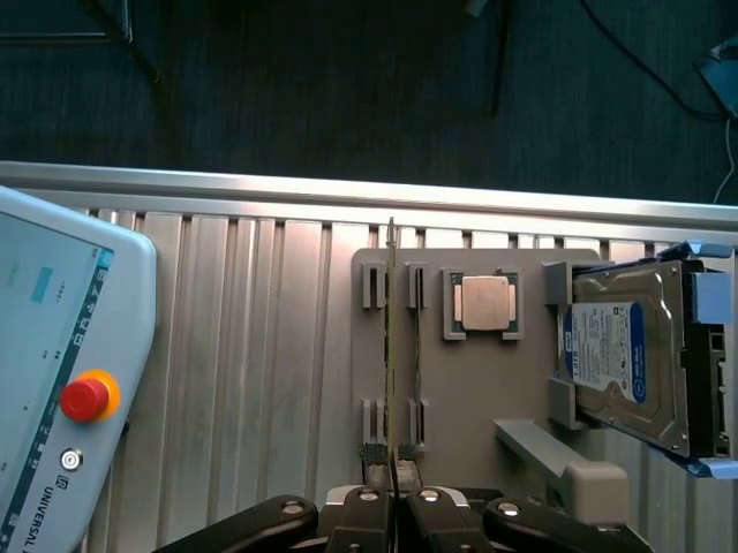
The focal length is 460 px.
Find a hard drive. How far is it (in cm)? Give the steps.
Pixel: (641, 356)
Endpoints: (644, 262), (644, 440)
Span in pixels = 440 - 262 = 178 px
Physical span ~ 10.2 cm
Distance = focal length * physical span / span in pixels = 460 * 10.2 / 178 = 26.4 cm
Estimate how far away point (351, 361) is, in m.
0.375
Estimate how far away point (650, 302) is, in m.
0.252
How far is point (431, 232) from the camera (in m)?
0.388
